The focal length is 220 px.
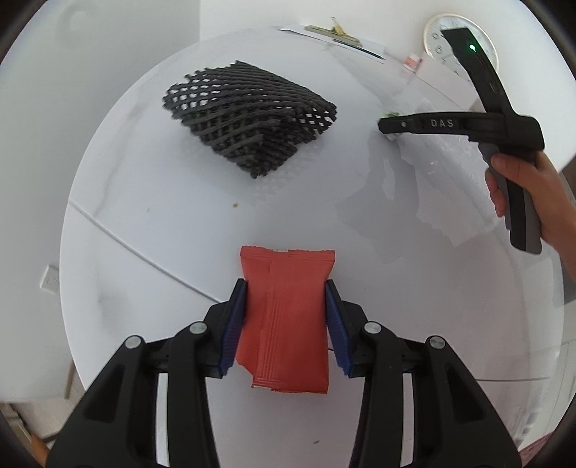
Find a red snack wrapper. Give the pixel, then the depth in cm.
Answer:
(288, 317), 10.5 cm

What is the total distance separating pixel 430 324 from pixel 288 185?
0.16 meters

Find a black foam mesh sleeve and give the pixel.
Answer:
[248, 115]

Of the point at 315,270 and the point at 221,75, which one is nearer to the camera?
the point at 315,270

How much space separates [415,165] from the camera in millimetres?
213

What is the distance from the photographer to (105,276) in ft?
0.37

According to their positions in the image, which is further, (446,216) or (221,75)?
(446,216)

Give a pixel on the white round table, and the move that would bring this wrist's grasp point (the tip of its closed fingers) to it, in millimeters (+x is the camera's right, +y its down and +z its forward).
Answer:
(143, 201), offset (-105, -60, 11)

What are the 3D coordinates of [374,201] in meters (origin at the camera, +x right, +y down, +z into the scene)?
(0.076, -0.028, 0.176)

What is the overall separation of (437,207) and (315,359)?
19.5 centimetres

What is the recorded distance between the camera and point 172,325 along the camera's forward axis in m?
0.11

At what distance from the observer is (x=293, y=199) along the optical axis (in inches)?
6.38

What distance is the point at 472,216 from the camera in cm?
20.0

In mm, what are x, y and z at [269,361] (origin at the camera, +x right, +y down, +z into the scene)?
(-7, 61, 94)

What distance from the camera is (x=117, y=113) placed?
0.18 metres

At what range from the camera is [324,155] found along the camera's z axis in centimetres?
18.8

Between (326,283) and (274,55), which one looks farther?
(274,55)

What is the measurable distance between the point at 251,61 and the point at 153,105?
0.573 feet

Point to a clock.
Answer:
(440,46)

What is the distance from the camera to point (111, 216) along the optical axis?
0.432 feet

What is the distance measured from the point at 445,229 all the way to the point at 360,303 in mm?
129
